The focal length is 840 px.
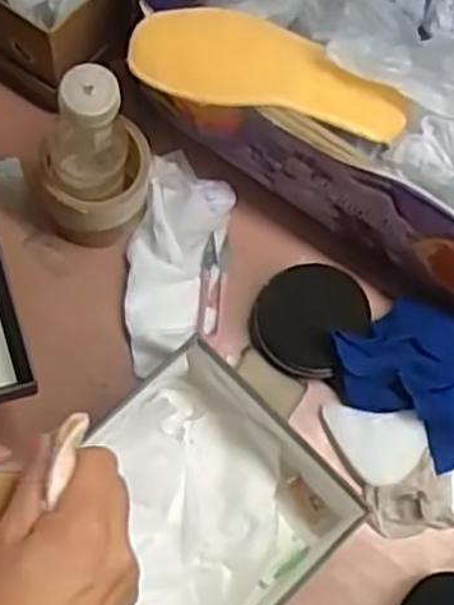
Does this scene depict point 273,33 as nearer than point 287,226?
Yes

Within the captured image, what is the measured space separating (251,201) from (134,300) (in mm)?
145

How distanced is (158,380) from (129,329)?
0.241 ft

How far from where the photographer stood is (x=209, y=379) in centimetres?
64.9

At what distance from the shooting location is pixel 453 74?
0.623 meters

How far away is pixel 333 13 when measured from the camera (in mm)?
649

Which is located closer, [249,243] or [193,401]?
[193,401]

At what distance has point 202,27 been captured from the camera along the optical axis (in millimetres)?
610

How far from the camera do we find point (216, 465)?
64.6 cm

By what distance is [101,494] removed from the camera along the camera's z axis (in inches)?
15.94

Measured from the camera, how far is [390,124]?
646mm

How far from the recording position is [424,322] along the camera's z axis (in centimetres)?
69.1

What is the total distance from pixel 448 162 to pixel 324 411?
21.5cm

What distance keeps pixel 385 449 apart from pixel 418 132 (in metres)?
0.246

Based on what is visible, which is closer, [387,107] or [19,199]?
[387,107]

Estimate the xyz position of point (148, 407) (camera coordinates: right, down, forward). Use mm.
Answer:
(-60, 80, 628)

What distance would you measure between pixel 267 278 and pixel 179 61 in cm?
20.6

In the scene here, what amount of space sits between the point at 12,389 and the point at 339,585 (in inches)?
11.47

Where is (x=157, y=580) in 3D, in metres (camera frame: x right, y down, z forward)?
(-0.052, 0.206, 0.614)

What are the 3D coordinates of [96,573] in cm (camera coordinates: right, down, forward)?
(-6.2, 12.9, 39.2)

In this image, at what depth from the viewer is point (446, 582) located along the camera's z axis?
640mm
